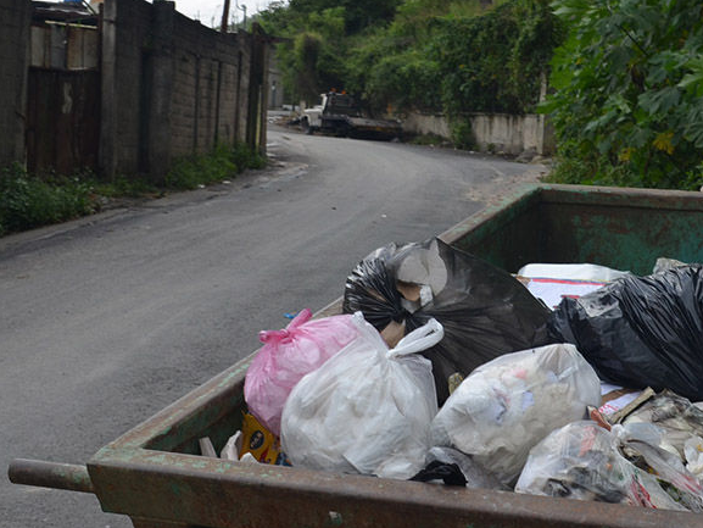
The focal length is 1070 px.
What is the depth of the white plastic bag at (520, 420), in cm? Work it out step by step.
Edges: (446, 461), (571, 344)
True size ≈ 26.9 cm
Size in pixels = sqrt((571 - 446)^2 + (461 - 344)^2) = 171 px
Depth = focal length * true size / size in pixels = 1070 * 26.9 / 171 = 168.3 cm
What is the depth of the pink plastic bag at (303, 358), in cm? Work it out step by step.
Edges: (349, 314), (262, 424)
True size ≈ 24.5 cm
Size in pixels = sqrt((349 - 262)^2 + (424 - 314)^2) = 140 px
Depth = focal length * true size / size in pixels = 1070 * 24.5 / 140 = 187.2 cm
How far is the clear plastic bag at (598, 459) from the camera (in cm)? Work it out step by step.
Edges: (515, 489), (683, 507)
True size ≈ 24.0 cm
Size in pixels = sqrt((683 - 515)^2 + (507 - 489)^2) = 169 px
Depth = focal length * true size / size in pixels = 1070 * 24.0 / 169 = 152.0 cm
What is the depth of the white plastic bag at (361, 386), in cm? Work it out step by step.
Edges: (361, 314), (361, 474)
True size ≈ 25.2 cm
Size in pixels = 474 - 314 = 160 px
Depth = focal length * true size / size in pixels = 1070 * 25.2 / 160 = 168.5 cm
